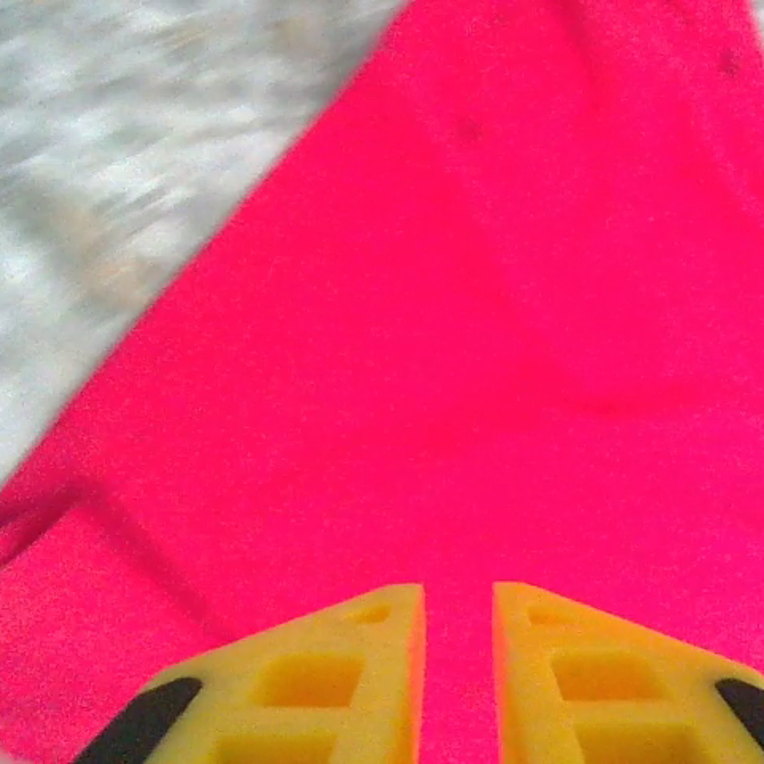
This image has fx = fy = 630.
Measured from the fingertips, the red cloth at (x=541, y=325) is 0.177 m away.
